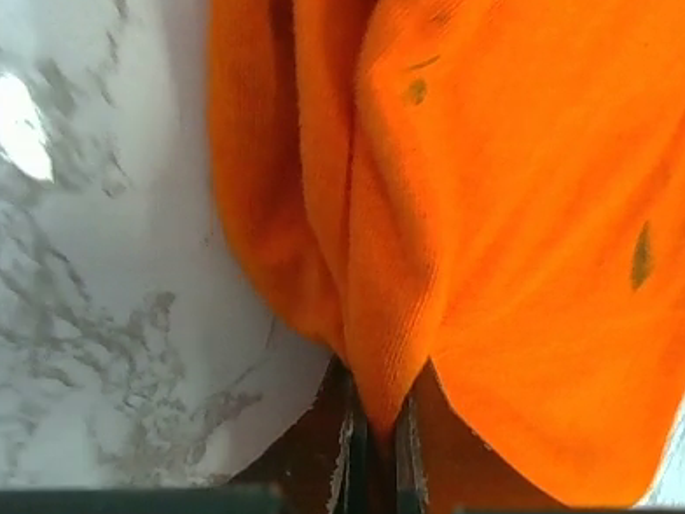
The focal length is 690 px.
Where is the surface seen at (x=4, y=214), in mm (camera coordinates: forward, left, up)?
(101, 48, 6)

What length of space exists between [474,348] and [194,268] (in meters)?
0.082

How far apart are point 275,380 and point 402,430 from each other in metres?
0.058

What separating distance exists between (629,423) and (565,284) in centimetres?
7.0

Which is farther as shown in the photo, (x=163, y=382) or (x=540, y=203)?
(x=540, y=203)

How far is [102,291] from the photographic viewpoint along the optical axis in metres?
0.115

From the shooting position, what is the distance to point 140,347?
124mm

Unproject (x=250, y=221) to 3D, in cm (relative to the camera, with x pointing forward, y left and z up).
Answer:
(12.7, 1.7, 0.6)

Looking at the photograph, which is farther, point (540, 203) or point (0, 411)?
point (540, 203)

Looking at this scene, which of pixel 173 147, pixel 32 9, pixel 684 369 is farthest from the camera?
pixel 684 369

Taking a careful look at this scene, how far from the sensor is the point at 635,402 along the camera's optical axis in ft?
0.739

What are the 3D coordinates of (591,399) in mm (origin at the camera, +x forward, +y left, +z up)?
(211, -79, -45)

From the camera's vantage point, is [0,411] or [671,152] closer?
[0,411]

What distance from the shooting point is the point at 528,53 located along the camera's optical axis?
0.159 meters

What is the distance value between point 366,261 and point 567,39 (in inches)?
3.46

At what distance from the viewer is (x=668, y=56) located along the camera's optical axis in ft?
0.624

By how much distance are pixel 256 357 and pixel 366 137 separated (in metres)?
0.053

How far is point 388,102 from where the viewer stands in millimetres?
116

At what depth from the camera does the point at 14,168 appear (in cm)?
10.0

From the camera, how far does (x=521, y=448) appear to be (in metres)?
0.195

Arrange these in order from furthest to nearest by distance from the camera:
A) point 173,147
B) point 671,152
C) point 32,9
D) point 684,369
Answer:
point 684,369, point 671,152, point 173,147, point 32,9

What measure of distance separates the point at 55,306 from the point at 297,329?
0.047 meters

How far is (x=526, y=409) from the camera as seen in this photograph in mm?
194
